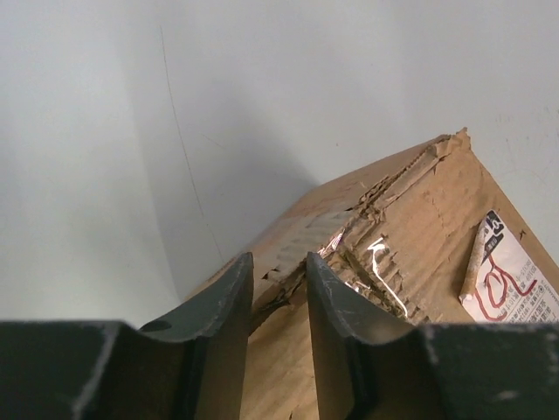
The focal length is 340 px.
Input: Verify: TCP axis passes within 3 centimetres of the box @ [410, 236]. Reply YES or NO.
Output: NO
